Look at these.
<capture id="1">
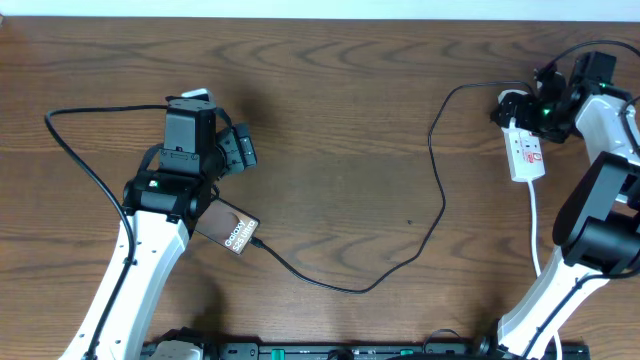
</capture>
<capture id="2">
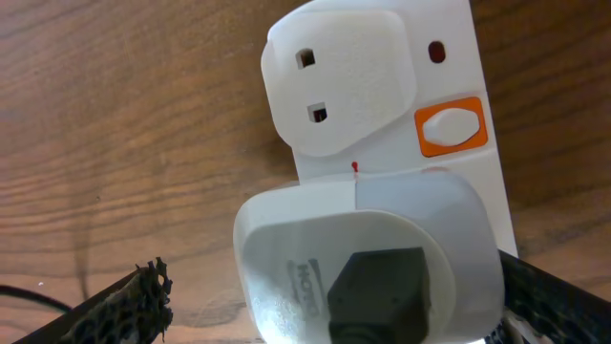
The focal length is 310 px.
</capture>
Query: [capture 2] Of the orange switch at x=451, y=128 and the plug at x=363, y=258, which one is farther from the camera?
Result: orange switch
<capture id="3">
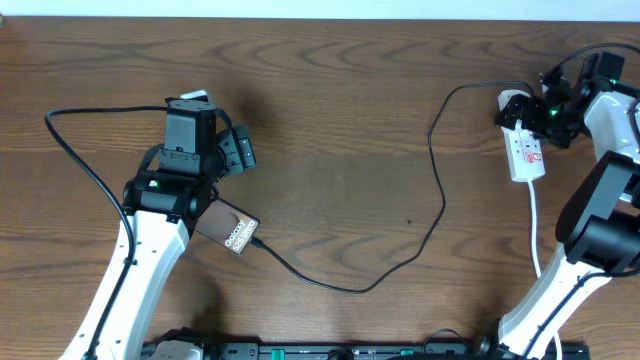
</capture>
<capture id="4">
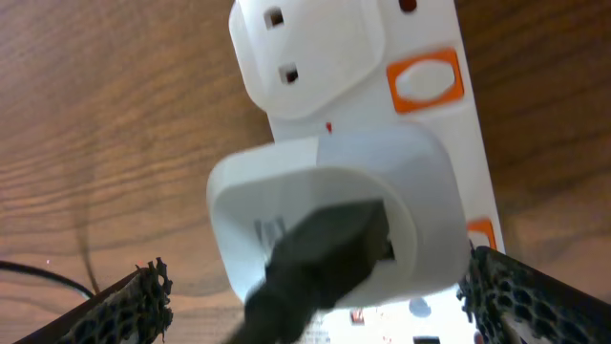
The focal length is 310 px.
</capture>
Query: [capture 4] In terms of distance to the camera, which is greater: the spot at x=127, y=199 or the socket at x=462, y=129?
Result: spot at x=127, y=199
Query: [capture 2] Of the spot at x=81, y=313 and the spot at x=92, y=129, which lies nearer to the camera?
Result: spot at x=81, y=313
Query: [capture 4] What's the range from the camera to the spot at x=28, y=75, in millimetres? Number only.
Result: 182
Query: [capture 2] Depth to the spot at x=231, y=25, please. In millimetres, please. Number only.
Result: 142
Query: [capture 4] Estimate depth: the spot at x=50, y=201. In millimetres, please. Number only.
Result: 198
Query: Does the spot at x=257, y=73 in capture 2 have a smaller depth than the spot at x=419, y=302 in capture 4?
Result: No
